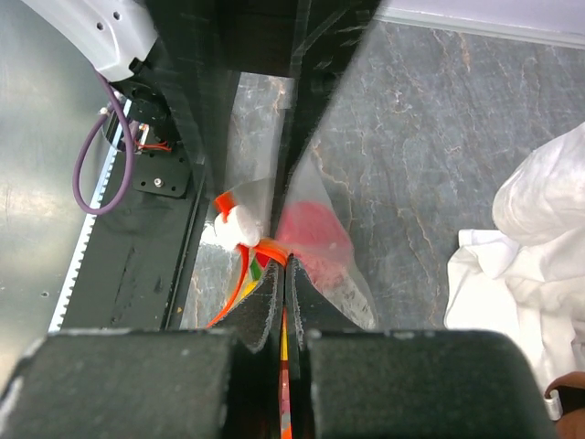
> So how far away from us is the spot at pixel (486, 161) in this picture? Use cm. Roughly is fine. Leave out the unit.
48
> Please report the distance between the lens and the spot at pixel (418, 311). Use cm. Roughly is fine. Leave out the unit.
42
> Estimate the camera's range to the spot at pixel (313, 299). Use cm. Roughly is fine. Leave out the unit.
10
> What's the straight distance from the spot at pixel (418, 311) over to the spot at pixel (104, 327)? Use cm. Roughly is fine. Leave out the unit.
37
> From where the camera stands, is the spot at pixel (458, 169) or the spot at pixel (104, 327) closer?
spot at pixel (104, 327)
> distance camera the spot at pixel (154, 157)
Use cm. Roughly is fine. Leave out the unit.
46
